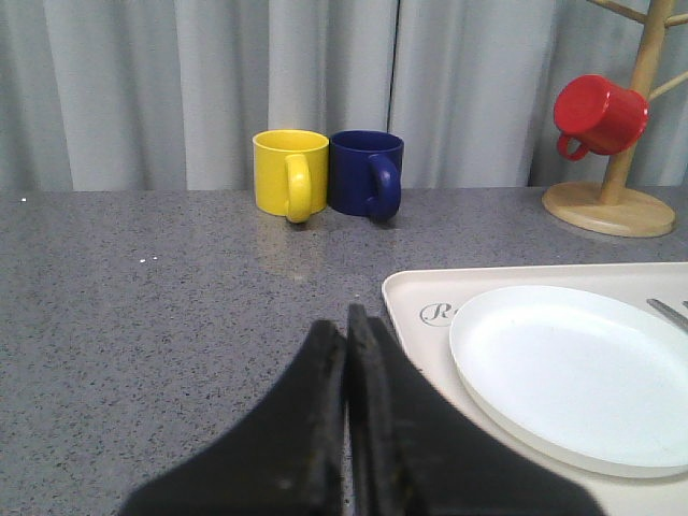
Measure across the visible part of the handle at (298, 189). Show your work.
Physical size ≈ 7.4 cm
Endpoints: (297, 154), (299, 221)
Size in the image = √((299 − 297)² + (221 − 154)²) = 67 px
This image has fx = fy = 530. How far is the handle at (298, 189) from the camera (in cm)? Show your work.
Depth = focal length × physical size / size in the image = 530 × 7.4 / 67 = 58.5 cm
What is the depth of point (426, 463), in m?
0.065
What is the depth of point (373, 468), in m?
0.080
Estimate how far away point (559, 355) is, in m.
0.405
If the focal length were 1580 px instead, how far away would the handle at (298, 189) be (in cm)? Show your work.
Depth = focal length × physical size / size in the image = 1580 × 7.4 / 67 = 174.5 cm
